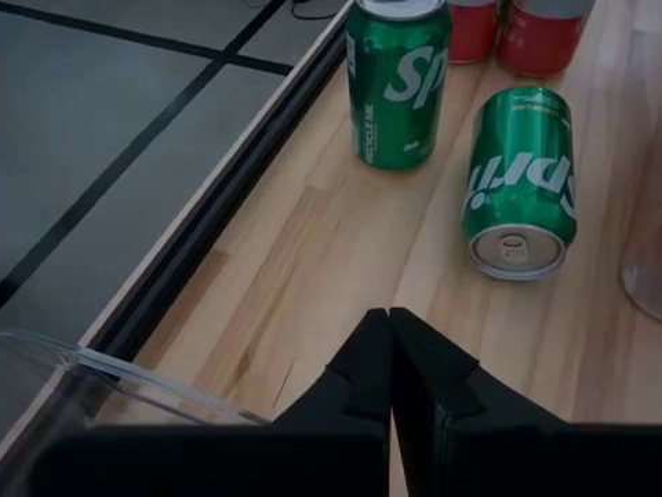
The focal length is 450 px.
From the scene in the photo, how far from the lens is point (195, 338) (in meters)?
0.281

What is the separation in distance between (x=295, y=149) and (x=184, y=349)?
7.14 inches

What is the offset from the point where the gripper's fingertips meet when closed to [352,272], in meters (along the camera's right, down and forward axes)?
(0.002, -0.004, 0.190)

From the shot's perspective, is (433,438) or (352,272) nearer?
(433,438)

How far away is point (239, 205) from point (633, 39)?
405 mm

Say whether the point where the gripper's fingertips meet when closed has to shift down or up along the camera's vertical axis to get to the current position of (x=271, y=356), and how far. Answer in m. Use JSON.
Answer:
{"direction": "down", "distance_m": 0.045}

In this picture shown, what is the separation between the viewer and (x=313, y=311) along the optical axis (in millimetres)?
285

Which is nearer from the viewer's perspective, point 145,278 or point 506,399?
point 506,399

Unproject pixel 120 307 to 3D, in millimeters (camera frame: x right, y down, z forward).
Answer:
(-131, 36, 279)

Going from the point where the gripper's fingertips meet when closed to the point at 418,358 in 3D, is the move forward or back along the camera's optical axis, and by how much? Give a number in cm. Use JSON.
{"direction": "back", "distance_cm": 3.2}

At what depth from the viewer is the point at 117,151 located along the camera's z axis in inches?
65.52

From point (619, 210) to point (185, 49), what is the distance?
2113mm

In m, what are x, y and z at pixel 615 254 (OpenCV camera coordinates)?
(0.189, 0.004, 0.290)

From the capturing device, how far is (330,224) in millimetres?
323

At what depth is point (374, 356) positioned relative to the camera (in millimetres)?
77

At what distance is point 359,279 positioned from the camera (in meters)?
0.296

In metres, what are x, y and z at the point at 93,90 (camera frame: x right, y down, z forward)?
(-1.006, -0.668, 1.906)

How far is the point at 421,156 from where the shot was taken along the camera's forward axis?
0.331 meters

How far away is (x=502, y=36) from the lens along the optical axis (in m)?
0.392

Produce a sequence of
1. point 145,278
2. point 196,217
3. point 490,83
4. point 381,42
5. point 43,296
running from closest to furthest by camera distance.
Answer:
point 381,42 < point 145,278 < point 196,217 < point 490,83 < point 43,296

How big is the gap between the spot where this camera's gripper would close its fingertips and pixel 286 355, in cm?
17.2

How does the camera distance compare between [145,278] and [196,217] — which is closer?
[145,278]

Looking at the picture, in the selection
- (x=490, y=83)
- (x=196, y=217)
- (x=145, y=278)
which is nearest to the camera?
(x=145, y=278)

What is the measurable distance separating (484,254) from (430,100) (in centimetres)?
10.6

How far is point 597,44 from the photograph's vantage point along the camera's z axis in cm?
41.8

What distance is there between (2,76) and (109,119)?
0.698 meters

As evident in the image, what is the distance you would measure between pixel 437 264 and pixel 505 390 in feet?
0.775
